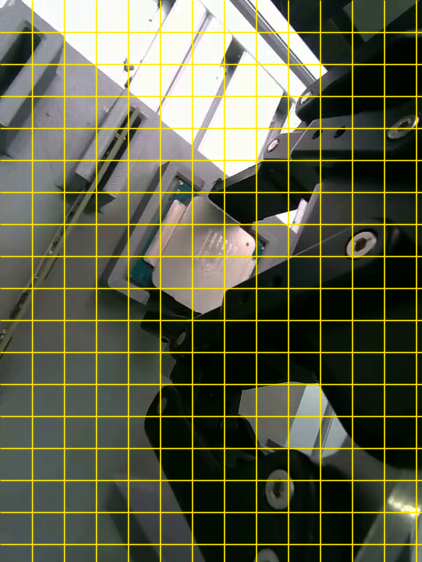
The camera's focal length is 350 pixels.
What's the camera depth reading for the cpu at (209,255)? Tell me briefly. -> Maybe 147 mm.
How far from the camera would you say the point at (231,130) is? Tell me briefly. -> 177 mm, roughly.
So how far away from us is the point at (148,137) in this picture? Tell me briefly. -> 122 mm or so.
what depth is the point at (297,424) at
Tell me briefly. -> Depth: 207 mm.
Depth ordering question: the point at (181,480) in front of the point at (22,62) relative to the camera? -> yes
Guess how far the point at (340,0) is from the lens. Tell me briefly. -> About 1071 mm from the camera.
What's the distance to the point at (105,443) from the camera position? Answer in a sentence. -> The depth is 141 mm.
